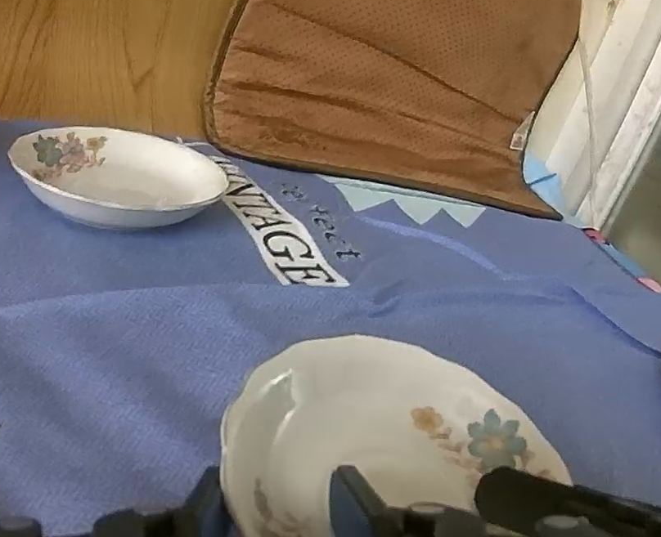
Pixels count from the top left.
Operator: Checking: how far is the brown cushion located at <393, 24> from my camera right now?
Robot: 0.519 metres
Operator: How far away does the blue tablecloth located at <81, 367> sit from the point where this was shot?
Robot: 0.189 metres
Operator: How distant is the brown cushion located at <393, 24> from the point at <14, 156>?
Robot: 0.363 metres
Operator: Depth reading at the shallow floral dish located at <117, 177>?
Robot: 0.331 metres
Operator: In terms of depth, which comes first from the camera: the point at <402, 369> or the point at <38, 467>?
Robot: the point at <38, 467>
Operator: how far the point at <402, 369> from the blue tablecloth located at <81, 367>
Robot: 0.107 metres
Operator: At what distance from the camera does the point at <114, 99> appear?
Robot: 0.443 metres
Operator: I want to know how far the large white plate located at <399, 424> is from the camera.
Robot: 0.187 metres
